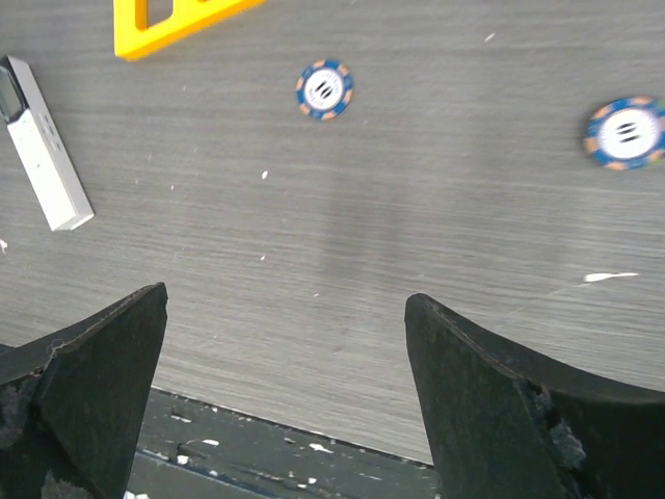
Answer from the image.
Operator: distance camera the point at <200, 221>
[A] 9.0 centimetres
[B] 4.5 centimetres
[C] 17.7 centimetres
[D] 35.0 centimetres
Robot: [D]
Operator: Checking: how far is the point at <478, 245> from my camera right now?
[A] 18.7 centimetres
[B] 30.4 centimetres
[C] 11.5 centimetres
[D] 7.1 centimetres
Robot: [B]
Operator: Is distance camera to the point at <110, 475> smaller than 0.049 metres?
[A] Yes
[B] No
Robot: [B]
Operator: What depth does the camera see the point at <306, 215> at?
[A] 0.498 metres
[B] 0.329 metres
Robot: [B]
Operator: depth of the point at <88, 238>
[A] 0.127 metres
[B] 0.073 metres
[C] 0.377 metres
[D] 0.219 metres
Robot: [C]
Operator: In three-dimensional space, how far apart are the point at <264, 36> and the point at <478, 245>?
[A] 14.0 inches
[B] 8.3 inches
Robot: [B]
